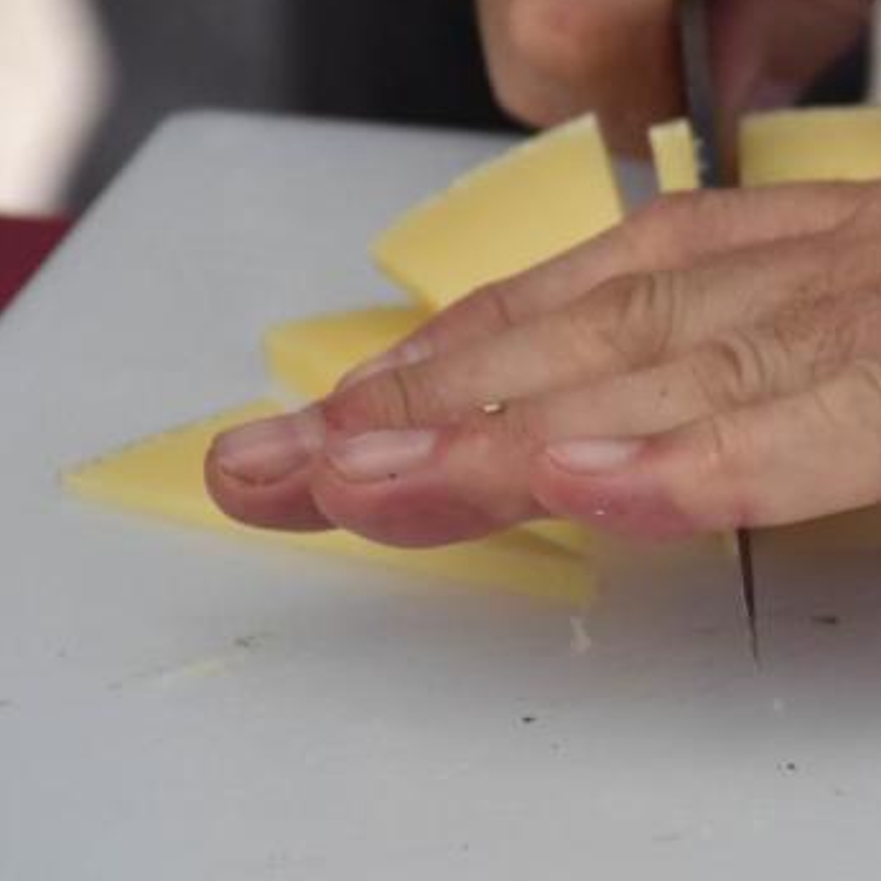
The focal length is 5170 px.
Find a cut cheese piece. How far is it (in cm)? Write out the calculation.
Position in the image: (184, 500)
Opposite edges: (70, 469), (592, 584)
Apparent size = √((592 − 70)² + (584 − 469)²) = 535 px
Real size ≈ 6.6 cm
Distance from the camera = focal length × real size ÷ apparent size = 5170 × 6.6 ÷ 535 = 63.8 cm
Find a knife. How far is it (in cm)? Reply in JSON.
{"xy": [701, 169], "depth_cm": 67.4}
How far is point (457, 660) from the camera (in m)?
0.617
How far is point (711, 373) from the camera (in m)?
0.602
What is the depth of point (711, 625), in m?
0.622
